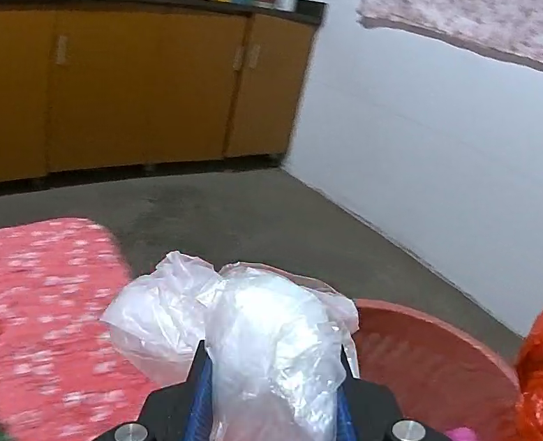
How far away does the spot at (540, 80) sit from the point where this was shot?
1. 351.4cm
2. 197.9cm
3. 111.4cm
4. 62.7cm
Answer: 3
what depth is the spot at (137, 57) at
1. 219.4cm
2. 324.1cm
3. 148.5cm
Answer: 3
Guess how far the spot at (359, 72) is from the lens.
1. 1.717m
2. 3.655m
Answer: 1
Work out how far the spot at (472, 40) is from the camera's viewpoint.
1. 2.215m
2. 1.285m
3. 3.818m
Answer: 2
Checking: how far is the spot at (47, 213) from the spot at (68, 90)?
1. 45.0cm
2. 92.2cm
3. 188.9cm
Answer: 1
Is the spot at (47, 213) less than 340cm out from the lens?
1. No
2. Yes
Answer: 2
